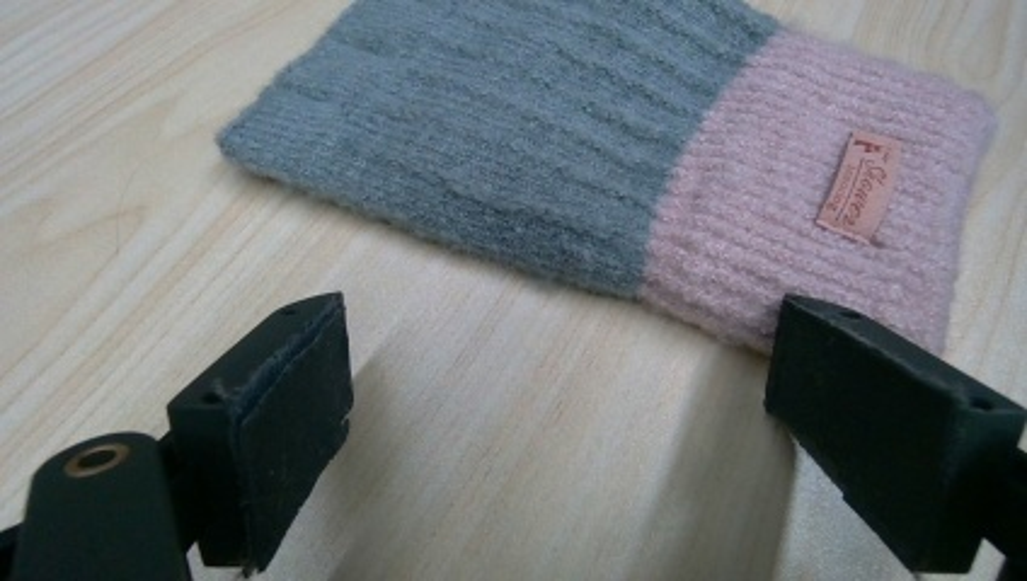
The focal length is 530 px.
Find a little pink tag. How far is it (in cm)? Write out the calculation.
Pixel: (853, 209)
Edges: (837, 175), (889, 196)
Apparent size = √((889 − 837)² + (196 − 175)²) = 56 px
Physical size ≈ 1.2 cm
Distance from the camera = focal length × physical size ÷ apparent size = 530 × 1.2 ÷ 56 = 11.4 cm
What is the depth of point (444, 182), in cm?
11.9
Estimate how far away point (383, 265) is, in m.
0.118
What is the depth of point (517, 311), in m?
0.113
